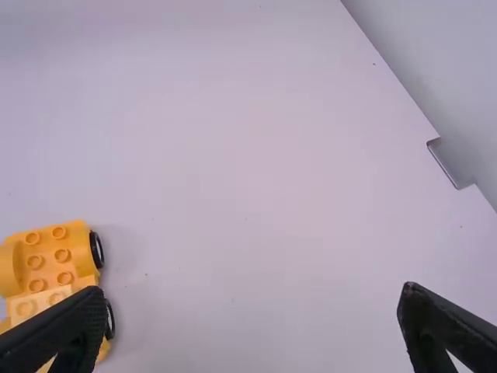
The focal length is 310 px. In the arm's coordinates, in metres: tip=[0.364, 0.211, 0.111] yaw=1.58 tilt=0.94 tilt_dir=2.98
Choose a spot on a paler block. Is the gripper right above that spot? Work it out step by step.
Paler block: pixel (30, 307)
Going straight down, the gripper lands at: (206, 326)
Gap right in the picture ≈ -0.106 m
Gap up in the picture ≈ 0.007 m
Picture right, in the arm's axes = (cos(yaw), sin(yaw)) = (cos(1.58), sin(1.58)) = (-0.009, 1.000)
Picture up, in the arm's axes = (-sin(yaw), cos(yaw)) = (-1.000, -0.009)
Move = gap right × picture right + gap up × picture up = -0.106 × (-0.009, 1.000) + 0.007 × (-1.000, -0.009) = (-0.006, -0.106) m
Goal = tip + move = (0.364, 0.211) + (-0.006, -0.106) = (0.358, 0.105) m
Distance to move = √((-0.006)² + (-0.106)²) = 0.106 m
Lined up (within 0.02 m)? 0.106 ≥ 0.02, so no
